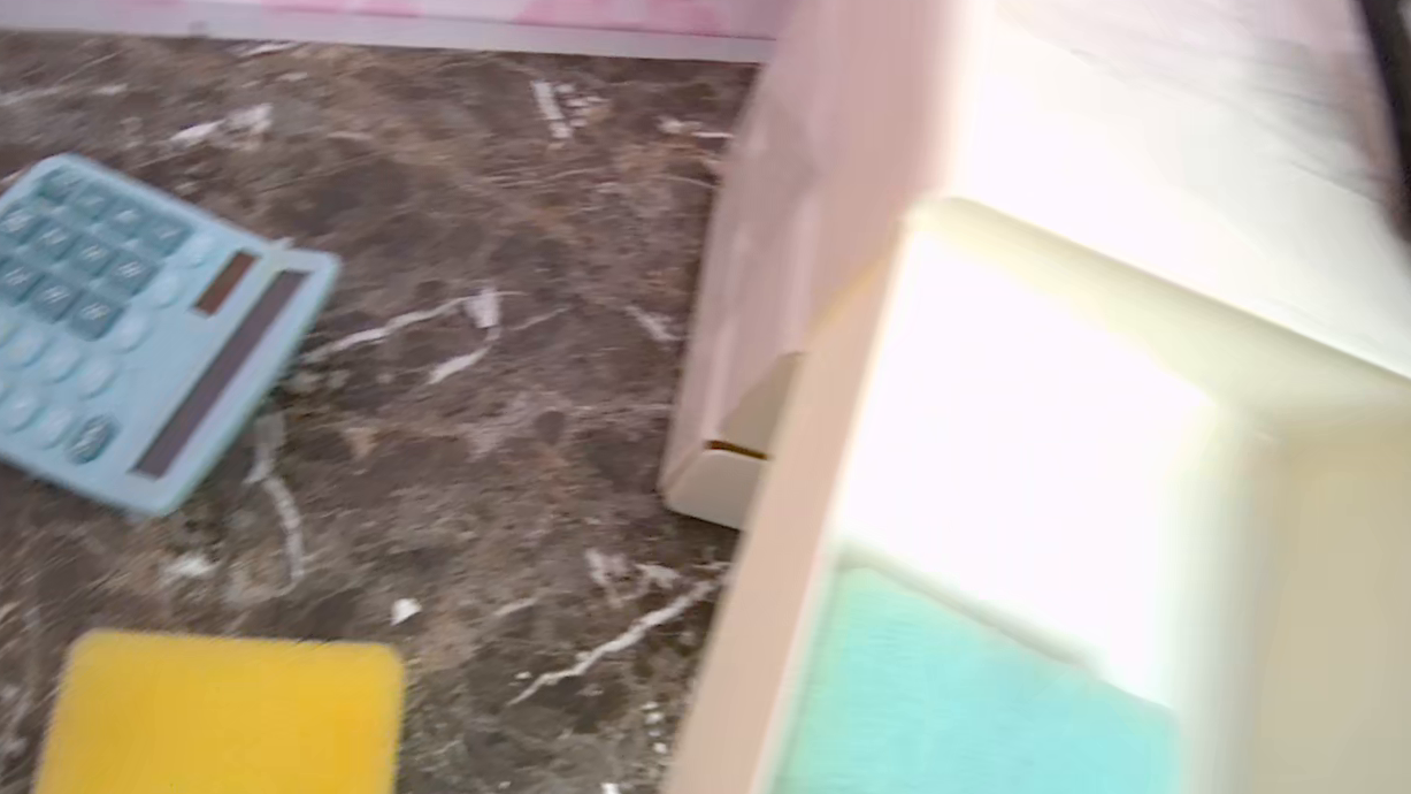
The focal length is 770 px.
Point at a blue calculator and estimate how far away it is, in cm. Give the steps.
Location: (87, 331)
Edges: (25, 466), (147, 188)
Size in the image = sqrt((147 - 25)^2 + (466 - 188)^2) = 304 px
Physical size ≈ 12.2 cm
Depth = focal length * physical size / size in the image = 770 * 12.2 / 304 = 30.9 cm
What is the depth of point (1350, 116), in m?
0.236
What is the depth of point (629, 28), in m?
0.497
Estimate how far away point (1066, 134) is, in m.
0.193
